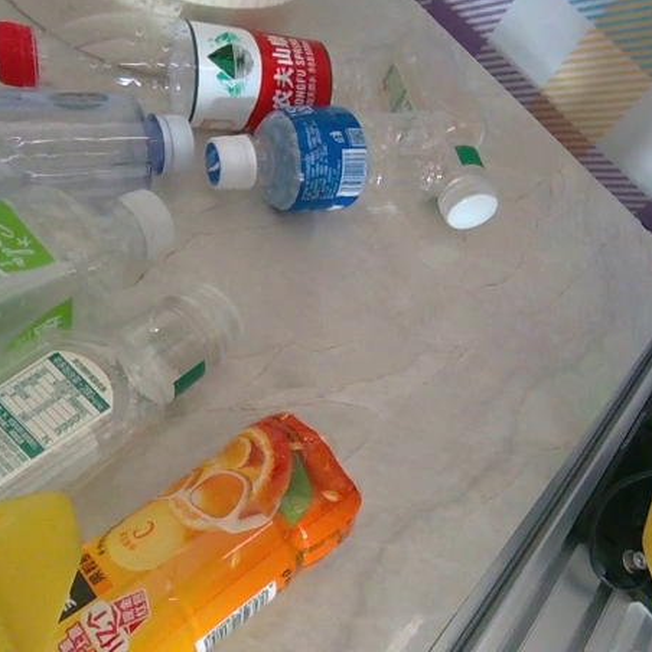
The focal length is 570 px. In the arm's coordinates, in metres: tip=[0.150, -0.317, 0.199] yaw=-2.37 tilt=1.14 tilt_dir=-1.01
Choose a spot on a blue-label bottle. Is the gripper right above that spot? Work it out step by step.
Blue-label bottle: at (322, 159)
Spot straight below the gripper: (200, 624)
Gap right in the picture ≈ 0.031 m
Gap up in the picture ≈ 0.239 m
Picture right, in the arm's axes = (cos(yaw), sin(yaw)) = (cos(-2.37), sin(-2.37)) = (-0.717, -0.697)
Picture up, in the arm's axes = (-sin(yaw), cos(yaw)) = (0.697, -0.717)
Move = gap right × picture right + gap up × picture up = 0.031 × (-0.717, -0.697) + 0.239 × (0.697, -0.717) = (0.144, -0.193) m
New position = tip + move = (0.150, -0.317) + (0.144, -0.193) = (0.294, -0.510) m
Length of the move = √(0.144² + (-0.193)²) = 0.241 m
Lined up (within 0.02 m)? 0.241 ≥ 0.02, so no
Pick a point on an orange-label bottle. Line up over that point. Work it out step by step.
Orange-label bottle: at (214, 537)
Spot straight below the gripper: (200, 624)
Gap right in the picture ≈ 0.000 m
Gap up in the picture ≈ 0.027 m
Picture right, in the arm's axes = (cos(yaw), sin(yaw)) = (cos(-2.37), sin(-2.37)) = (-0.717, -0.697)
Picture up, in the arm's axes = (-sin(yaw), cos(yaw)) = (0.697, -0.717)
Move = gap right × picture right + gap up × picture up = 0.000 × (-0.717, -0.697) + 0.027 × (0.697, -0.717) = (0.019, -0.019) m
New position = tip + move = (0.150, -0.317) + (0.019, -0.019) = (0.169, -0.336) m
Length of the move = √(0.019² + (-0.019)²) = 0.027 m
Lined up before moving (within 0.02 m)? 0.027 ≥ 0.02, so no
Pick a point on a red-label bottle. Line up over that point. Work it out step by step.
Red-label bottle: at (243, 75)
Spot straight below the gripper: (200, 624)
Gap right in the picture ≈ -0.023 m, after correcting for the viewing angle (in raw pixels, the point is right of the landing spot)
Gap up in the picture ≈ 0.290 m
Picture right, in the arm's axes = (cos(yaw), sin(yaw)) = (cos(-2.37), sin(-2.37)) = (-0.717, -0.697)
Picture up, in the arm's axes = (-sin(yaw), cos(yaw)) = (0.697, -0.717)
Move = gap right × picture right + gap up × picture up = -0.023 × (-0.717, -0.697) + 0.290 × (0.697, -0.717) = (0.219, -0.192) m
New position = tip + move = (0.150, -0.317) + (0.219, -0.192) = (0.369, -0.509) m
Length of the move = √(0.219² + (-0.192)²) = 0.291 m
Lined up before moving (within 0.02 m)? 0.291 ≥ 0.02, so no
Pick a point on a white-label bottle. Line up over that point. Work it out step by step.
White-label bottle: at (5, 429)
Spot straight below the gripper: (200, 624)
Gap right in the picture ≈ -0.075 m
Gap up in the picture ≈ 0.053 m
Picture right, in the arm's axes = (cos(yaw), sin(yaw)) = (cos(-2.37), sin(-2.37)) = (-0.717, -0.697)
Picture up, in the arm's axes = (-sin(yaw), cos(yaw)) = (0.697, -0.717)
Move = gap right × picture right + gap up × picture up = -0.075 × (-0.717, -0.697) + 0.053 × (0.697, -0.717) = (0.091, 0.014) m
New position = tip + move = (0.150, -0.317) + (0.091, 0.014) = (0.241, -0.303) m
Length of the move = √(0.091² + 0.014²) = 0.092 m
Lined up before moving (within 0.02 m)? 0.092 ≥ 0.02, so no
